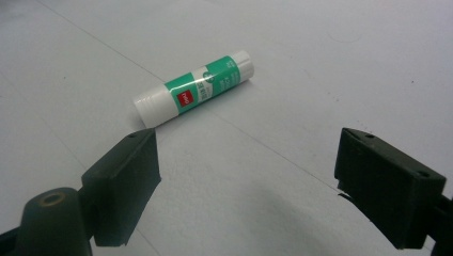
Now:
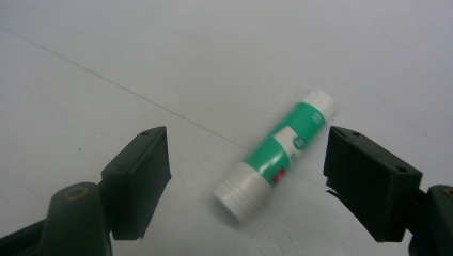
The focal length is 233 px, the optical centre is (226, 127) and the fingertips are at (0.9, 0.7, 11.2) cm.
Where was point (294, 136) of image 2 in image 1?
[205, 71]
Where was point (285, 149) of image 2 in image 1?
[195, 80]
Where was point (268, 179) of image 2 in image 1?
[175, 97]
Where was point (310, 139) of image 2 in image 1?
[222, 79]
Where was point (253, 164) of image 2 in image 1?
[167, 85]
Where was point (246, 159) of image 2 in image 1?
[165, 84]
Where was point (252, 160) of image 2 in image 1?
[169, 83]
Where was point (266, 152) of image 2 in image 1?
[180, 79]
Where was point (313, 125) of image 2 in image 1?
[226, 69]
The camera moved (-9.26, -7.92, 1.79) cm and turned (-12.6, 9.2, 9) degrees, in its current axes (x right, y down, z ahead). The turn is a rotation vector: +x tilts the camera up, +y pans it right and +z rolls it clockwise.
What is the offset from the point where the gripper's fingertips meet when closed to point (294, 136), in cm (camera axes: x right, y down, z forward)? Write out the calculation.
Match in image 1: (205, 71)
Lens distortion: small
Without the rotation = (205, 71) rotated by (12.6, -9.2, -9) degrees = (149, 18)
Parallax in x = 149 − 294 = -145 px
Pixels from centre = 149 − 226 = -77 px
Depth = (focal length × move right − pixels from centre × move ahead) ÷ parallax = (233 × (-9.26) − (-77) × 1.79) ÷ (-145) = (-2157.58 − (-137.83)) ÷ (-145) = -2019.75 ÷ (-145) = 13.9 cm
Right of the camera = (x − centre x) × depth ÷ focal length = (294 − 226) × 13.9 ÷ 233 = 4.1 cm
Down from the camera = (y − centre y) × depth ÷ focal length = (136 − 127) × 13.9 ÷ 233 = 0.5 cm
Offset = (right, down, depth) − fingertips = (4.1, 0.5, 13.9) − (0.9, 0.7, 11.2) = (3.2, -0.2, 2.7) cm
Between the fingers? no
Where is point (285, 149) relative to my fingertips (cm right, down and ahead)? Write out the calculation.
Match in image 1: (195, 80)
Lens distortion: small
Without the rotation = (195, 80) rotated by (12.6, -9.2, -9) degrees = (140, 30)
Parallax in x = 140 − 285 = -145 px
Pixels from centre = 140 − 226 = -86 px
Depth = (focal length × move right − pixels from centre × move ahead) ÷ parallax = (233 × (-9.26) − (-86) × 1.79) ÷ (-145) = (-2157.58 − (-153.94)) ÷ (-145) = -2003.64 ÷ (-145) = 13.8 cm
Right of the camera = (x − centre x) × depth ÷ focal length = (285 − 226) × 13.8 ÷ 233 = 3.5 cm
Down from the camera = (y − centre y) × depth ÷ focal length = (149 − 127) × 13.8 ÷ 233 = 1.3 cm
Offset = (right, down, depth) − fingertips = (3.5, 1.3, 13.8) − (0.9, 0.7, 11.2) = (2.6, 0.6, 2.6) cm
Between the fingers? no
